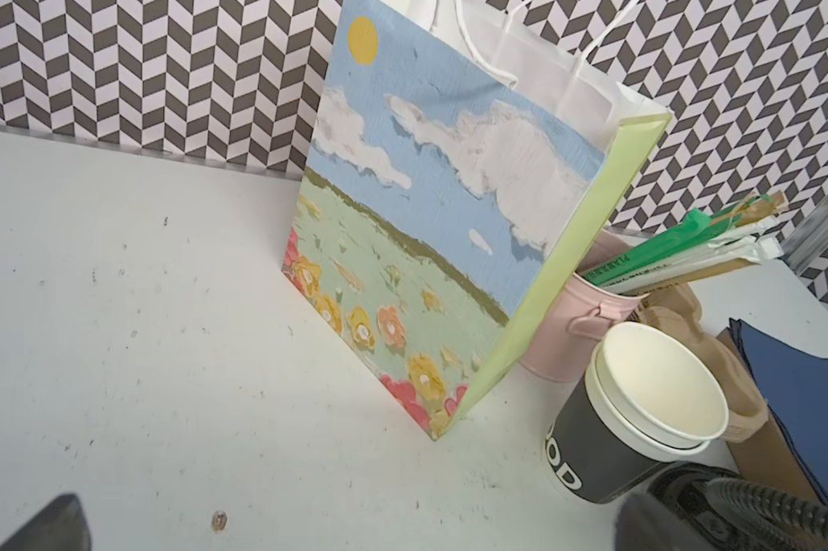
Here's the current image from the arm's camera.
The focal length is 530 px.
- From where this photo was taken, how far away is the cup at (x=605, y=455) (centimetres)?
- About 39.8 cm.
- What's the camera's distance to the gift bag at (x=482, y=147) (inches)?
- About 13.0 in.
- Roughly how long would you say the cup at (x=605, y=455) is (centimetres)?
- About 12.3 cm.
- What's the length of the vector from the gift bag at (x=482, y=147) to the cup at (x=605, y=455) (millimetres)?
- About 240 mm.
